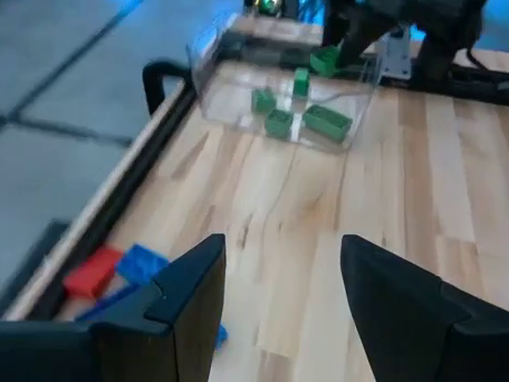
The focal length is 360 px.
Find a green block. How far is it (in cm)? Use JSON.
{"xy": [326, 121], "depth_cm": 49.1}
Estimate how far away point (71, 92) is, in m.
1.995
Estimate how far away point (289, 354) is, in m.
0.323
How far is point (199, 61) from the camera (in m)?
0.510
